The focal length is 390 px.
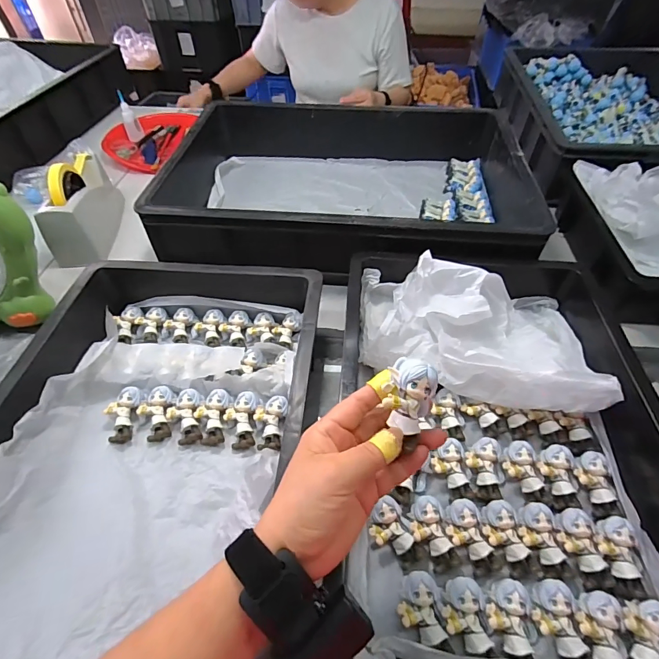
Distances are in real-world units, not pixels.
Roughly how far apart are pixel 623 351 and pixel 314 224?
38.9cm

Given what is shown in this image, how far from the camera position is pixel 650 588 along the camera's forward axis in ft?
1.088

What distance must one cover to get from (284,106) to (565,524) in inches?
32.04

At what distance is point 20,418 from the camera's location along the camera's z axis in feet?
1.247

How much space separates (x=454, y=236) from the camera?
1.744 feet

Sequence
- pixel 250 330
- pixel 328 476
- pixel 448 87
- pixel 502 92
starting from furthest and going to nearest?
pixel 448 87 → pixel 502 92 → pixel 250 330 → pixel 328 476

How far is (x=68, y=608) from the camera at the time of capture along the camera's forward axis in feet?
1.000

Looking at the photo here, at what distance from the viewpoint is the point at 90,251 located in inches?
24.65

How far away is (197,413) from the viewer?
43.2cm

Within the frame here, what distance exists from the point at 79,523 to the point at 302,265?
384 mm

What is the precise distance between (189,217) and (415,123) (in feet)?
1.690

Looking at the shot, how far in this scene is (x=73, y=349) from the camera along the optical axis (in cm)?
45.8

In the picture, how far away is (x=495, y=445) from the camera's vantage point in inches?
15.94

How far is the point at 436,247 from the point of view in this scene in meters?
0.570

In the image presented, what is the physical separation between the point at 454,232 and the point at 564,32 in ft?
5.289

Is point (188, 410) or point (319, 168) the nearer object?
point (188, 410)

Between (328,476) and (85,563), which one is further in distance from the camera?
(85,563)

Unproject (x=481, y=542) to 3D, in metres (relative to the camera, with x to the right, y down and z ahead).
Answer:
(0.138, 0.194, 0.352)

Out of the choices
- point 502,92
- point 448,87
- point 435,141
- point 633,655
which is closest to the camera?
point 633,655

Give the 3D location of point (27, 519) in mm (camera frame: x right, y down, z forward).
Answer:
(-285, 179, 362)

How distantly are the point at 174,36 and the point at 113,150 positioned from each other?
1656 mm

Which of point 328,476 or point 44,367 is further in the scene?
point 44,367

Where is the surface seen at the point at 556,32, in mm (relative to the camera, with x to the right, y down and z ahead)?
(889, -1167, 1523)
